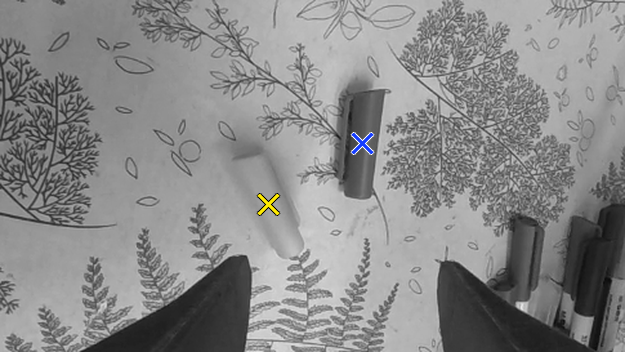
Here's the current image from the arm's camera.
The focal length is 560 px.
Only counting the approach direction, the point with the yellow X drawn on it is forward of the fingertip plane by four centimetres.
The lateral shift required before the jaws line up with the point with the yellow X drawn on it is three centimetres left.
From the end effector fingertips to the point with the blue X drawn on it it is seven centimetres.
